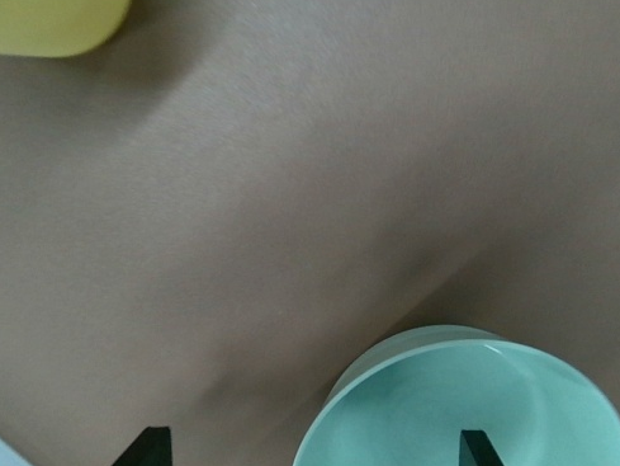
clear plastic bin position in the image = Can't see any clear plastic bin
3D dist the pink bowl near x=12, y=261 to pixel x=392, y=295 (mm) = Not in view
